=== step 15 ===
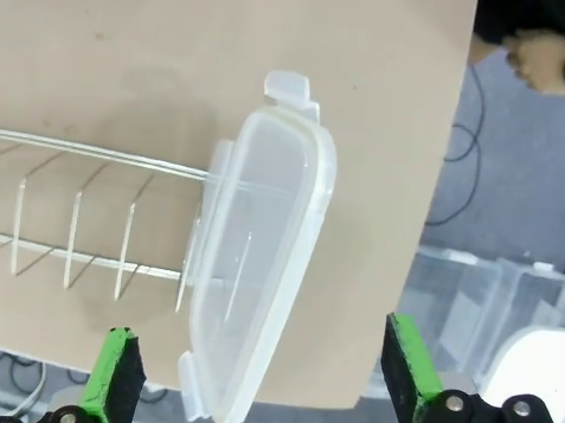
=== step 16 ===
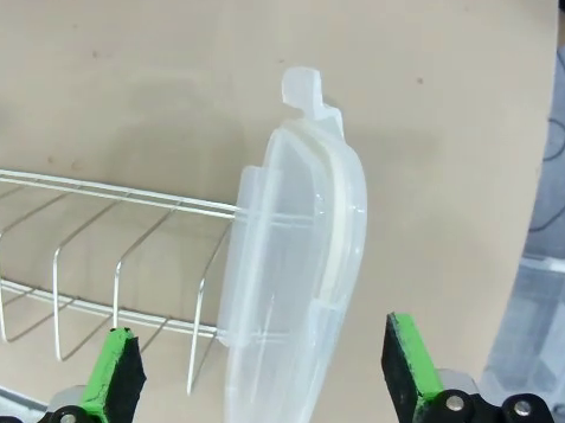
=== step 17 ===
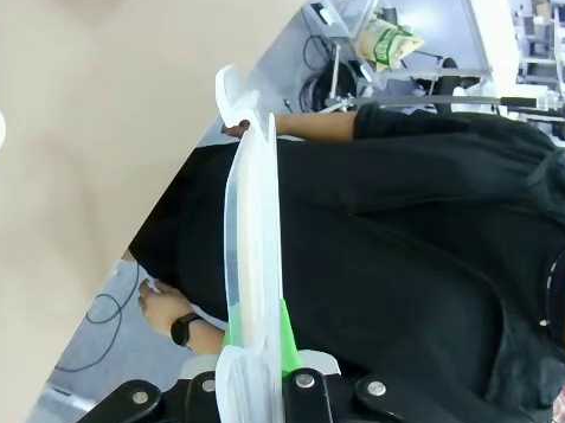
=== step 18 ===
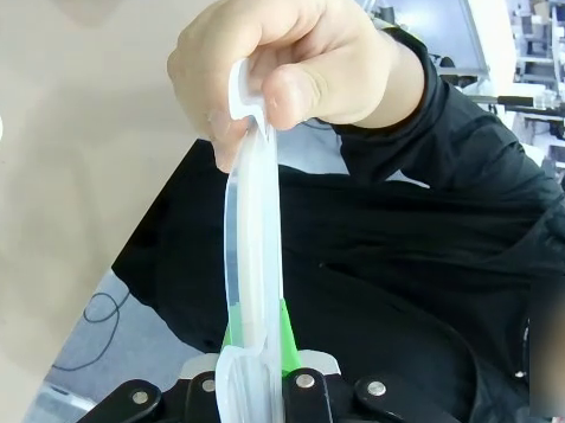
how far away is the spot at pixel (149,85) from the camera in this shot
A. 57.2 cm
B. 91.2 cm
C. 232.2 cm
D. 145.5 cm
A
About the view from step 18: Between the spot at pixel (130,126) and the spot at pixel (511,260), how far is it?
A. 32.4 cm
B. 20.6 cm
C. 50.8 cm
C
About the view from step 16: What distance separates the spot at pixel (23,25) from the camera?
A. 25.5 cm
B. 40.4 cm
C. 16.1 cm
A
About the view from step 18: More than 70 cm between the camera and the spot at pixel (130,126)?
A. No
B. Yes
A
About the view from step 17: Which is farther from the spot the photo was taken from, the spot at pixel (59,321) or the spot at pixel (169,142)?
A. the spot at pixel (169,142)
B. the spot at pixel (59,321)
A
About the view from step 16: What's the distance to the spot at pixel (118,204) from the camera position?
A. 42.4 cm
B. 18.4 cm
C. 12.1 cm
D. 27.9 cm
D
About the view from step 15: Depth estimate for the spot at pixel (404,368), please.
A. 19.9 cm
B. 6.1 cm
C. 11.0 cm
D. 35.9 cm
C
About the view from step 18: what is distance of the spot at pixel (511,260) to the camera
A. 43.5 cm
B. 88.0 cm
A
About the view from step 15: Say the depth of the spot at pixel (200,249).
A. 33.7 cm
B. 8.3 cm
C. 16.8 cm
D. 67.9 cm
A
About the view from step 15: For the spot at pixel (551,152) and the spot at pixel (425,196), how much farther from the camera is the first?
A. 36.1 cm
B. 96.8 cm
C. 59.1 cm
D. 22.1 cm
B
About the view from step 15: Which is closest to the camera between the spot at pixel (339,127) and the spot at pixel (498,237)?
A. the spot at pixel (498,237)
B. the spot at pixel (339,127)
B
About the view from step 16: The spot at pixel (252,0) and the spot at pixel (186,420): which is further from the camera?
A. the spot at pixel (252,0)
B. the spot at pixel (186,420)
B
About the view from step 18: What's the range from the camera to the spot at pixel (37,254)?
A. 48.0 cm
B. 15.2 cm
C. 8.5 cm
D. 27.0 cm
A
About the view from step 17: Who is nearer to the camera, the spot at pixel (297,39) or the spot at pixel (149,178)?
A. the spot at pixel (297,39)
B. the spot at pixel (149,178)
B
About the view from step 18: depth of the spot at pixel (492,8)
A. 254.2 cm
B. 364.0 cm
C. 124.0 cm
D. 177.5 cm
D
